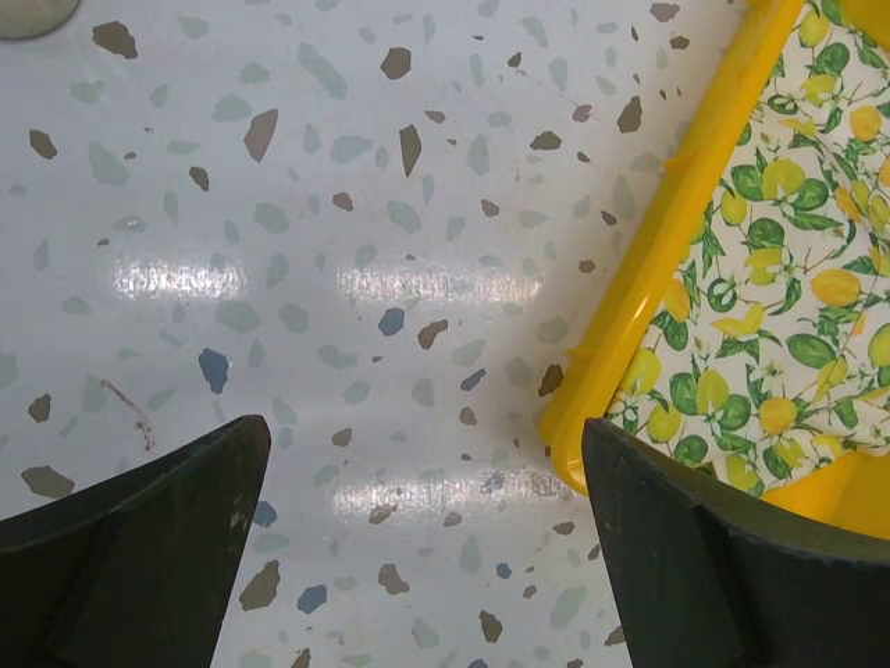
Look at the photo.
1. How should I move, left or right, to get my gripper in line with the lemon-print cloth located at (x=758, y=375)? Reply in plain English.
The lemon-print cloth located at (x=758, y=375) is positioned to the gripper's right.
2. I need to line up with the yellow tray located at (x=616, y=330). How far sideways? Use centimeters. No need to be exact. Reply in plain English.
The lateral move that lines the hand up with the yellow tray located at (x=616, y=330) is 8 cm to the right.
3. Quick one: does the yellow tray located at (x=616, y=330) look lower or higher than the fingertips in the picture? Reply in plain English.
In the picture, the yellow tray located at (x=616, y=330) appears higher than the fingertips.
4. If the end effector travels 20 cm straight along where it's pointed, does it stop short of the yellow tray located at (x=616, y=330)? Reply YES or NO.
NO
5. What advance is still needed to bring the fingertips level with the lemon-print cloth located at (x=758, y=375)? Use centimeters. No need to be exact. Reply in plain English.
Moving straight along its axis, the tool tip reaches the level of the lemon-print cloth located at (x=758, y=375) after 10 cm.
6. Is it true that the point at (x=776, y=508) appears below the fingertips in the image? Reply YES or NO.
YES.
